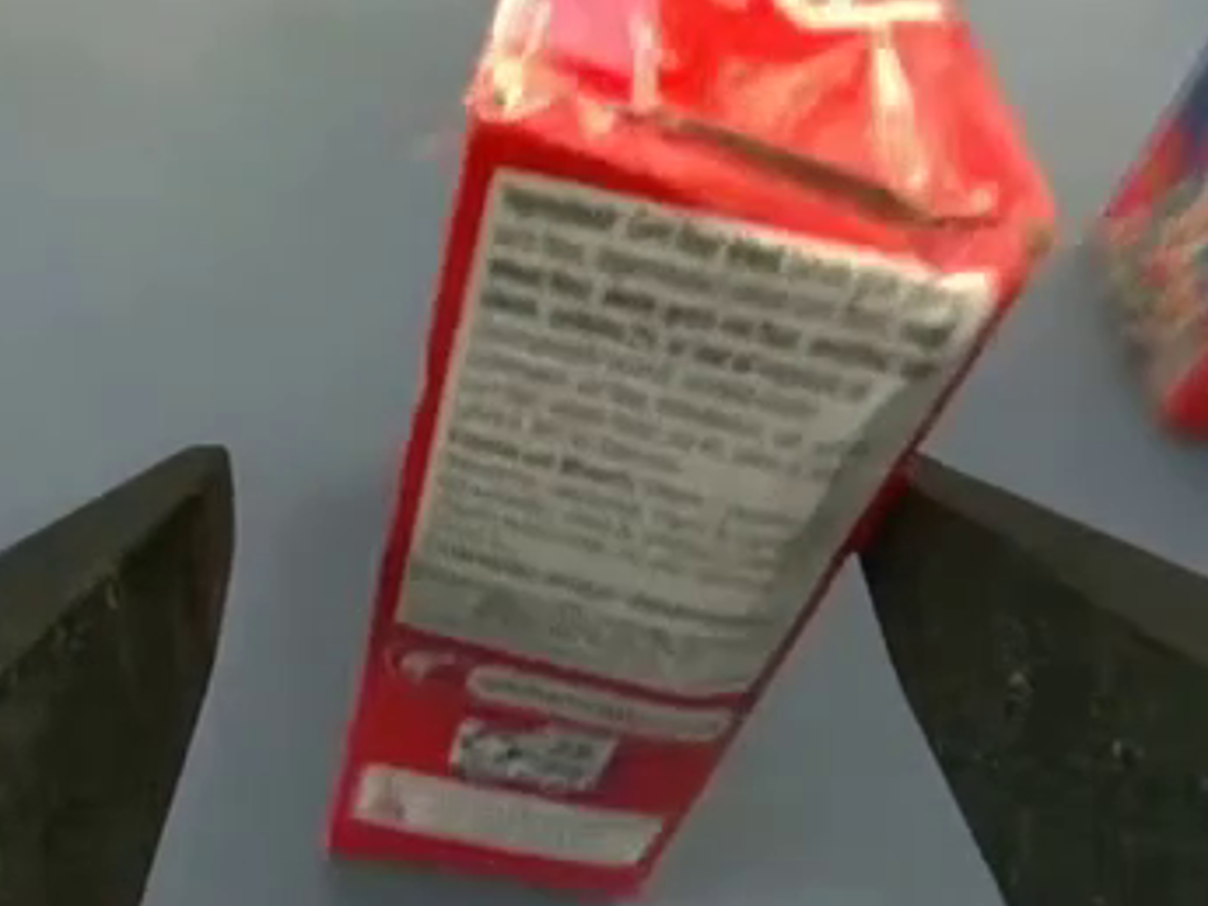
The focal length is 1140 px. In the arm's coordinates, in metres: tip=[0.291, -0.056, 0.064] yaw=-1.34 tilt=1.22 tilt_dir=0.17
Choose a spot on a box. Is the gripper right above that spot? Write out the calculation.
Box: pixel (754, 211)
Spot straight below the gripper: (552, 495)
Error right in the image ≈ 0.004 m
Error up in the image ≈ -0.009 m, ignoring height (the point only appears above the landing spot because of the viewpoint)
Image right, in the arm's axes = (cos(yaw), sin(yaw)) = (cos(-1.34), sin(-1.34)) = (0.229, -0.973)
Image up, in the arm's axes = (-sin(yaw), cos(yaw)) = (0.973, 0.229)
Move = error right × image right + error up × image up = 0.004 × (0.229, -0.973) + (-0.009) × (0.973, 0.229) = (-0.008, -0.006) m
New position = tip + move = (0.291, -0.056) + (-0.008, -0.006) = (0.283, -0.062) m
Distance to move = √((-0.008)² + (-0.006)²) = 0.010 m
Lined up (within 0.02 m)? 0.010 < 0.02, so yes
